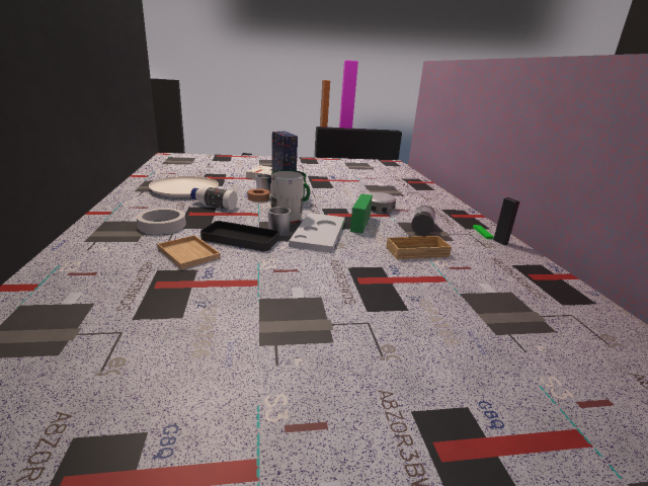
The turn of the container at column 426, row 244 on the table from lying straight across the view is 13°.
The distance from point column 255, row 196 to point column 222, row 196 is 10.9 centimeters.
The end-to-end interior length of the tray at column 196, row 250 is 9.9 centimeters.
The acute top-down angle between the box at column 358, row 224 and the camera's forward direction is 13°.
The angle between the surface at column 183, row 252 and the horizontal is 0°.
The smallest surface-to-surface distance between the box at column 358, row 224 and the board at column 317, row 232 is 2.0 centimeters.
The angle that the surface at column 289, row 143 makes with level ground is 90°.
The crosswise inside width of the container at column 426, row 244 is 5.3 centimeters.
